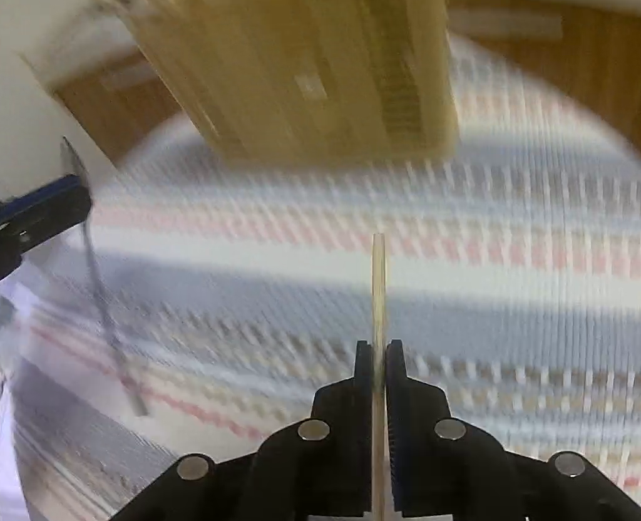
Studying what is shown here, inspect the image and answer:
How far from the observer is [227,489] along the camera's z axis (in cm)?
7.1

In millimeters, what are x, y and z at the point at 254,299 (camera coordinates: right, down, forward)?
(-42, 24, 238)

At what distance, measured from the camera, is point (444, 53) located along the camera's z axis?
15.6cm

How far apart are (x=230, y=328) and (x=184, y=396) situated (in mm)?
54

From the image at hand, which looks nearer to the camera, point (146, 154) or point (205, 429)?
point (205, 429)

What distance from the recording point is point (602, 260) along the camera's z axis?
0.178 metres

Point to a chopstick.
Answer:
[379, 293]

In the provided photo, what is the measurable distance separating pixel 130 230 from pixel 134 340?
4.13 inches

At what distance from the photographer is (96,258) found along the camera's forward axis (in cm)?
31.2

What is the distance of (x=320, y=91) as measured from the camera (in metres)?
0.191

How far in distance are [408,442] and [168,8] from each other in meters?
0.205

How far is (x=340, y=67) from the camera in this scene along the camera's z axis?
0.174m

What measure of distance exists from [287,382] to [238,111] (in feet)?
0.526

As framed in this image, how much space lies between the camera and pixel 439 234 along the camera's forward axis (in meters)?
0.220

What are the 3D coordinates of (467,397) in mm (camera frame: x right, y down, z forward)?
(71, 69, 173)

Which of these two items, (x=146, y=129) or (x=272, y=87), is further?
(x=146, y=129)

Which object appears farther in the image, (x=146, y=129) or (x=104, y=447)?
(x=146, y=129)

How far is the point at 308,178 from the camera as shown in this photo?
0.875ft
